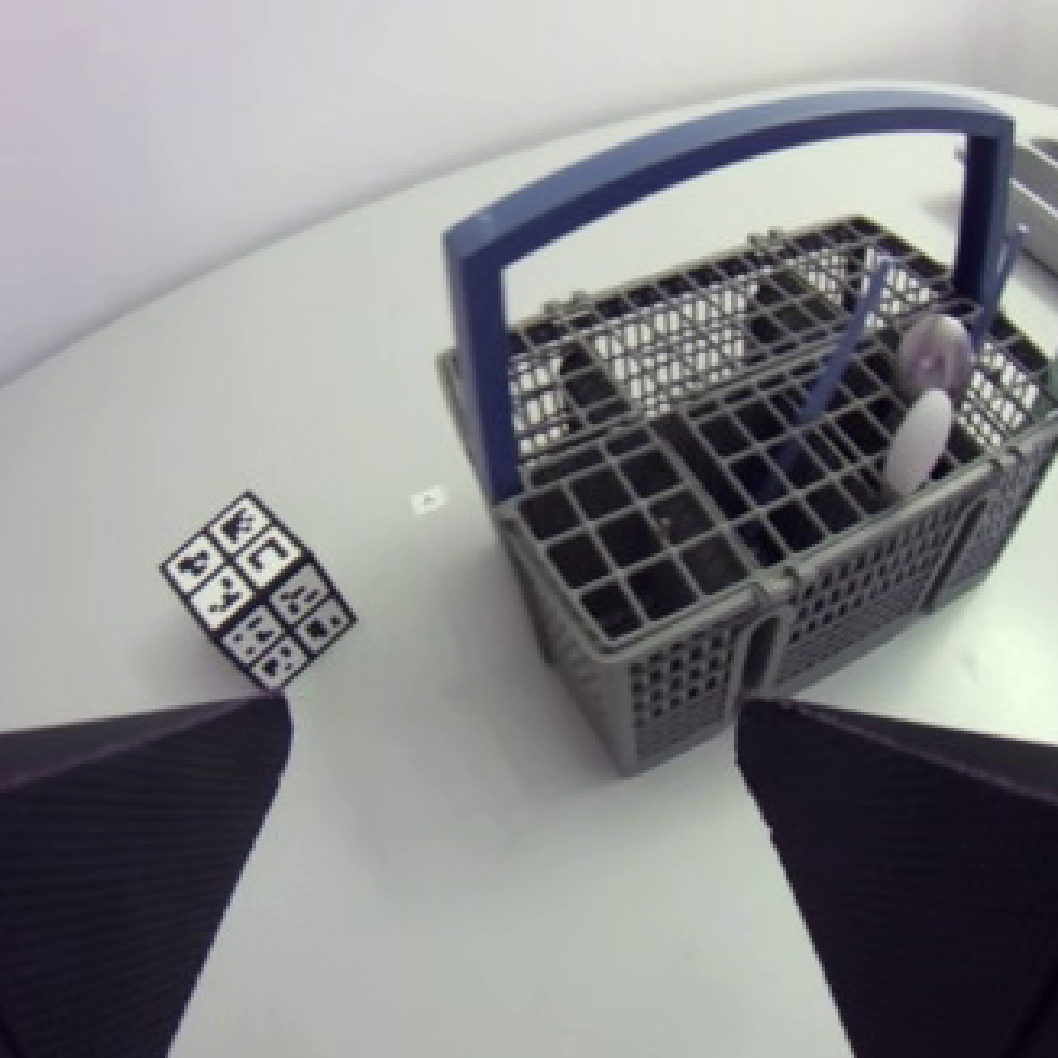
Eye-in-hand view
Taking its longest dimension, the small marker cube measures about 0.082 metres.
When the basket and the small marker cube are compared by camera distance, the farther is the small marker cube.
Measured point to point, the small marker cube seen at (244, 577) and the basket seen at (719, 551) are 0.205 metres apart.
